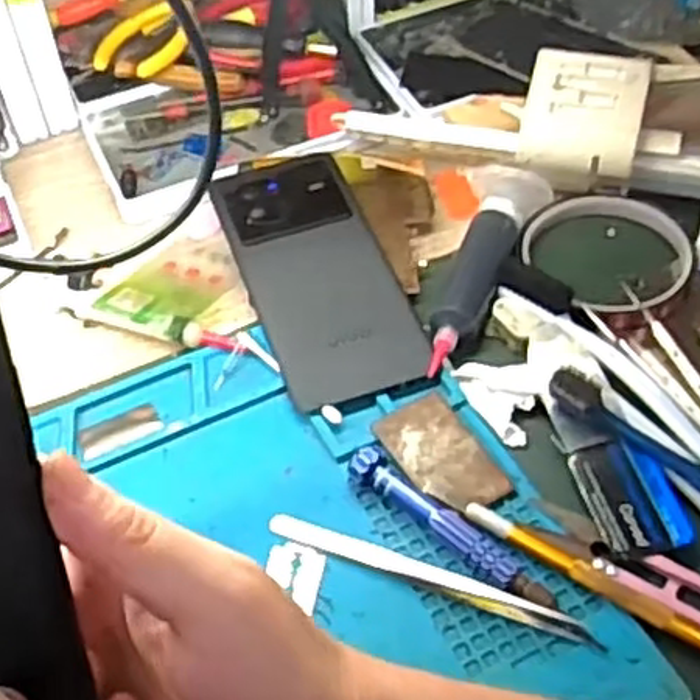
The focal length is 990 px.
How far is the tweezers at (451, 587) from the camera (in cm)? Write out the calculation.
Opposite edges: (268, 521), (590, 636)
True size across the view ≈ 14.0 cm
Size in the image = √((590 − 268)² + (636 − 521)²) = 342 px
Distance = focal length × true size / size in the image = 990 × 14.0 / 342 = 40.5 cm
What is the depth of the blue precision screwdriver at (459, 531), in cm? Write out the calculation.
Opposite edges: (352, 454), (551, 609)
True size across the view ≈ 10.5 cm
Size in the image = √((551 − 352)² + (609 − 454)²) = 252 px
Distance = focal length × true size / size in the image = 990 × 10.5 / 252 = 41.2 cm
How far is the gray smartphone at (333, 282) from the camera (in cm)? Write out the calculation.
Opposite edges: (271, 163), (370, 400)
True size across the view ≈ 13.2 cm
Size in the image = √((370 − 271)² + (400 − 163)²) = 257 px
Distance = focal length × true size / size in the image = 990 × 13.2 / 257 = 50.8 cm
